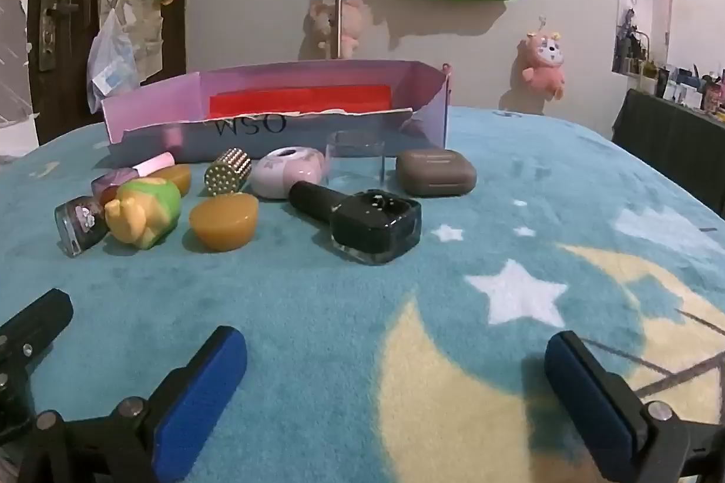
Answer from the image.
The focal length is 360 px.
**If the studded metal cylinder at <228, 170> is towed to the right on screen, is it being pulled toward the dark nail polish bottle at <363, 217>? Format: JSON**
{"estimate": "yes"}

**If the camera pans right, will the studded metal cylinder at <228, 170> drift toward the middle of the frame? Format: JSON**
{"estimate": "no"}

